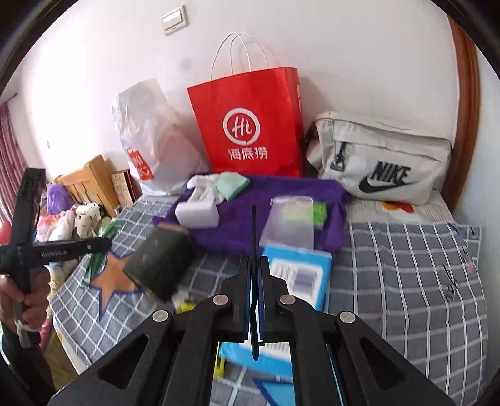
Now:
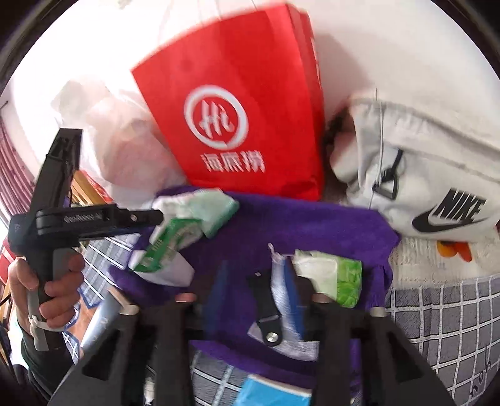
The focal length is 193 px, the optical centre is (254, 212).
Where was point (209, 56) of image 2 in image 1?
[243, 91]
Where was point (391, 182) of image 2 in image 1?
[341, 161]
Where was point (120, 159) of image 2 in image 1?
[168, 147]
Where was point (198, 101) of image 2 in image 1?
[232, 115]
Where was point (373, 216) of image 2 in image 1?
[332, 182]
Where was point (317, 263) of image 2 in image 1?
[298, 200]
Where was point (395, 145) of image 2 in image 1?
[341, 141]
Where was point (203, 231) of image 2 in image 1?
[225, 197]
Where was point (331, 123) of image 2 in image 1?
[306, 133]
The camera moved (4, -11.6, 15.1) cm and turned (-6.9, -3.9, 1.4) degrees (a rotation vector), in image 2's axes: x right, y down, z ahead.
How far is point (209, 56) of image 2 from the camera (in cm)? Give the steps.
Same point in image 1: (243, 91)
Lens distortion: too large to triangulate
Estimated depth ≈ 14.8 cm
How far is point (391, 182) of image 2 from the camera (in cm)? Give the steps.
Same point in image 1: (341, 161)
Lens distortion: too large to triangulate
Estimated depth ≈ 18.1 cm
